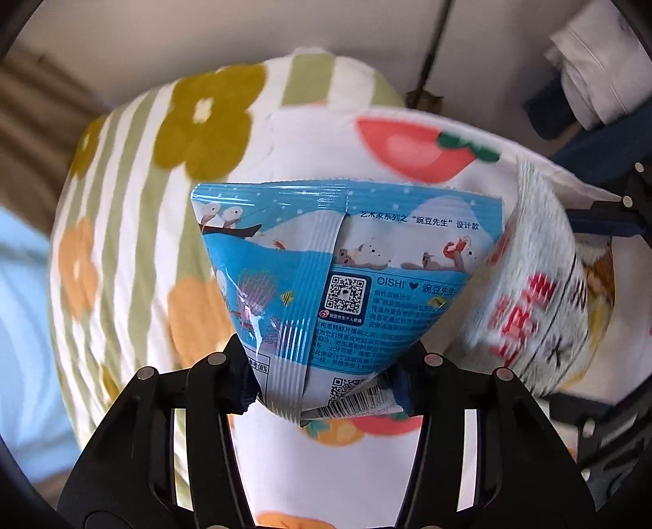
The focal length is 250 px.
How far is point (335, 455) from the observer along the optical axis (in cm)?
13.1

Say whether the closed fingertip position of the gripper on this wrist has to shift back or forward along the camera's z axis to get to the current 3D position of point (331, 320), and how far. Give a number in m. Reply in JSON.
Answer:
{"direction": "back", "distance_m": 0.057}

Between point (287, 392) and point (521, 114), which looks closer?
point (287, 392)

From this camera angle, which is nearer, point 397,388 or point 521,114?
point 397,388

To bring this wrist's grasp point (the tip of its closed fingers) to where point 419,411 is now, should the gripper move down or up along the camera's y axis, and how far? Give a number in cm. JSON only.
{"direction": "down", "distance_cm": 1.8}

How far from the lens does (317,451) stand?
13.3cm

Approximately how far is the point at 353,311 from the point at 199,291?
0.35 meters

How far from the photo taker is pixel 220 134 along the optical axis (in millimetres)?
364

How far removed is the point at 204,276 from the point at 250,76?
1.194 ft

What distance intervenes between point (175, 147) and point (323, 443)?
19.59 inches

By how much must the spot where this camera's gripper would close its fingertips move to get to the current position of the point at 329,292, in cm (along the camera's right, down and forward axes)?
(0.1, -2.2, -5.5)

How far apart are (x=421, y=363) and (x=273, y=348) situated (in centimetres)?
5.1

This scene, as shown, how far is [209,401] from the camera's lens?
0.184 feet

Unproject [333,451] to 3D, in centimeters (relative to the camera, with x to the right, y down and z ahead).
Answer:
(0.4, 13.8, 13.1)

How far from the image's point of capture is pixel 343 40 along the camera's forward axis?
43.7 centimetres

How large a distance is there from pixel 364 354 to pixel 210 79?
1.789 ft

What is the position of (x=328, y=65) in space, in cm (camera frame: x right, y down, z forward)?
(0.2, -31.9, 34.3)

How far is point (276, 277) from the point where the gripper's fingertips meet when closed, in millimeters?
59

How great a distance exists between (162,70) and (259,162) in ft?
1.95

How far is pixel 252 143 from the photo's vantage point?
0.36 m

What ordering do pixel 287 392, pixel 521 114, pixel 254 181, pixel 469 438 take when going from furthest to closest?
1. pixel 521 114
2. pixel 254 181
3. pixel 469 438
4. pixel 287 392

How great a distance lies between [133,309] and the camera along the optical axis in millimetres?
368

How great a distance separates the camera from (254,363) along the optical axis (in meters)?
0.08

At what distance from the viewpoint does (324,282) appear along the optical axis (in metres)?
0.08

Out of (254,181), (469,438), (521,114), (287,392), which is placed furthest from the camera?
(521,114)

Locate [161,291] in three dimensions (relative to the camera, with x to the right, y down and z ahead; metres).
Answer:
(-0.288, 0.070, 0.363)

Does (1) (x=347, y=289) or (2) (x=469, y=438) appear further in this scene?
(2) (x=469, y=438)
